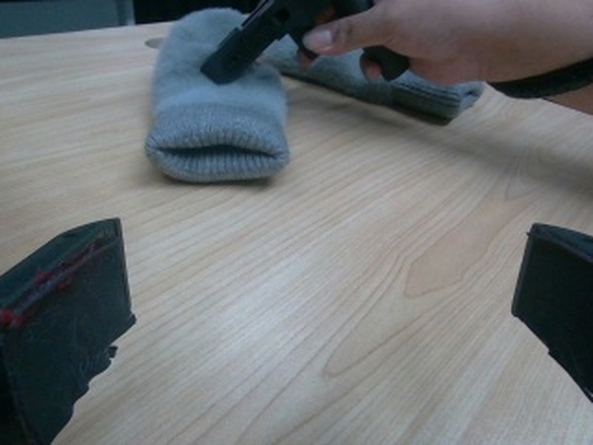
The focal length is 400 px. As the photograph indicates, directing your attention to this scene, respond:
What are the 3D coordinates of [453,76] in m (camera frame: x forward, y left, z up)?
(0.280, -0.108, 0.100)

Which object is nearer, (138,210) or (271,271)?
(271,271)

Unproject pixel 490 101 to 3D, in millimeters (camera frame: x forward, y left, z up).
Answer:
(422, -201, 126)

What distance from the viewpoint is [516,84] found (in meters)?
0.268

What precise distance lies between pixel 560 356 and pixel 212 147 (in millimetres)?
194

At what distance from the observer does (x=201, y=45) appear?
310 mm

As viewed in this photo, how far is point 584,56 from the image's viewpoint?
0.786ft

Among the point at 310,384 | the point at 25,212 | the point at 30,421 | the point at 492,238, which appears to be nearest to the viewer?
the point at 30,421

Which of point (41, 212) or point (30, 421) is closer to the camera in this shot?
point (30, 421)

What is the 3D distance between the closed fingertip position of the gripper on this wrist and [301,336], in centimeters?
6.2

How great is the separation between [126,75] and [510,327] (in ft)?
1.192

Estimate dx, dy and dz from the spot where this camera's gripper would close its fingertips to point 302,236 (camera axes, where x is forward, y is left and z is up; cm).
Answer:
(9.9, 0.3, 0.0)

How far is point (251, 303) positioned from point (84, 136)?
0.183 metres

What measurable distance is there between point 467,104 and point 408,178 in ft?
0.500

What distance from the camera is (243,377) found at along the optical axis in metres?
0.145

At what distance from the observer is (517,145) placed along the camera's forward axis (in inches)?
13.43

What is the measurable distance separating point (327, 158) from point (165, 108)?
0.112 meters

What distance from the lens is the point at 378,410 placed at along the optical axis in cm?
14.2

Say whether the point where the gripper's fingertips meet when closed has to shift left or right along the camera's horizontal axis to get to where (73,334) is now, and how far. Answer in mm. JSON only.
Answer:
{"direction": "left", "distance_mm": 45}

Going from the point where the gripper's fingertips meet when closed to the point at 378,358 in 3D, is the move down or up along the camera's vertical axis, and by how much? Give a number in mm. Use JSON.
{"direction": "down", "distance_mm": 46}

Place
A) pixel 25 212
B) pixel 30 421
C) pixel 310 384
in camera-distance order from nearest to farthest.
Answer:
pixel 30 421 → pixel 310 384 → pixel 25 212

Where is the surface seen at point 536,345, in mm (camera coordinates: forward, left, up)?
(173, -102, -53)

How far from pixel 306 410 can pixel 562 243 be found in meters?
0.098

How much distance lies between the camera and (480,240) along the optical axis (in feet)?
0.750

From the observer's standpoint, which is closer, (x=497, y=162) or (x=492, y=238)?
(x=492, y=238)

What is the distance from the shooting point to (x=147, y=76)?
36.7 cm

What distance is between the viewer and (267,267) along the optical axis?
0.192m
